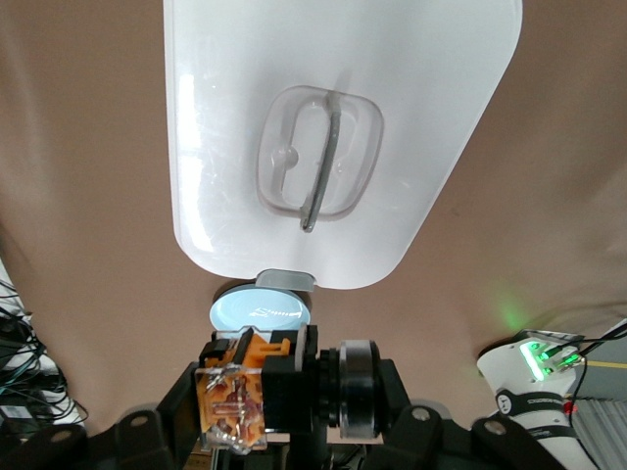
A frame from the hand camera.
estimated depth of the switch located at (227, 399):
128 millimetres.
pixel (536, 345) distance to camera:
798 millimetres.
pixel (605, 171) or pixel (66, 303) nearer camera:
Pixel (605, 171).
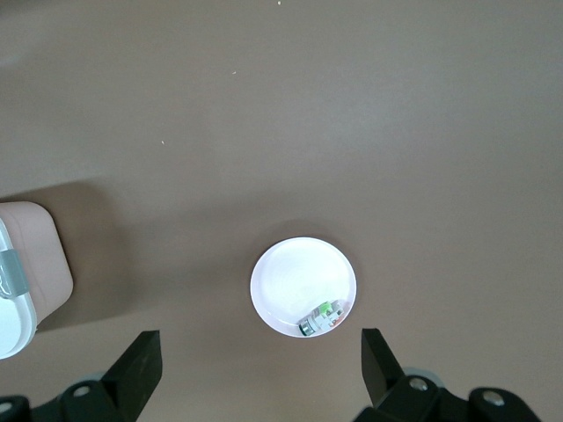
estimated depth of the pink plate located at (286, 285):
605 millimetres.
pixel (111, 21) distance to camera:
547 millimetres.
